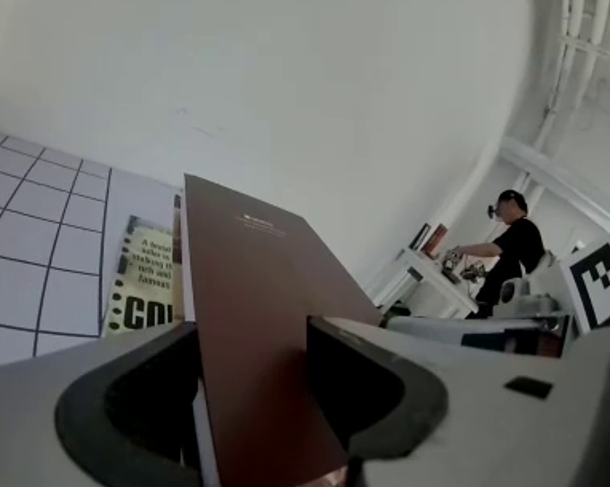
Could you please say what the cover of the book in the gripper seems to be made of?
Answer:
It seems to be made of card or thick paper.
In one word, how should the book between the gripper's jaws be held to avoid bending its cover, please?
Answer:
Gently
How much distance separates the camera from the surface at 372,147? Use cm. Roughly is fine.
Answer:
71
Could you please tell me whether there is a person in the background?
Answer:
Yes, there is.
